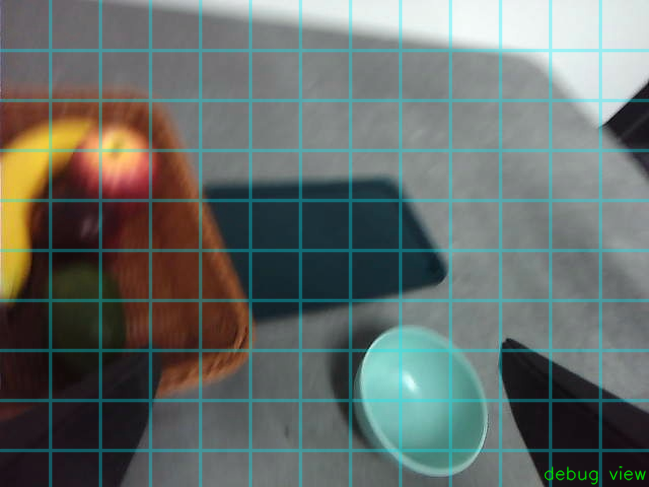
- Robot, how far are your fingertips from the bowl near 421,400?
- about 13.0 in
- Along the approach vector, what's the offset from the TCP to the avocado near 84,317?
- about 6.6 in
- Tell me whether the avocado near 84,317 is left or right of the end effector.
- left
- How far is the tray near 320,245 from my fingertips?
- about 14.8 in
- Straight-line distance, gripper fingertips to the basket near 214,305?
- about 10.3 in
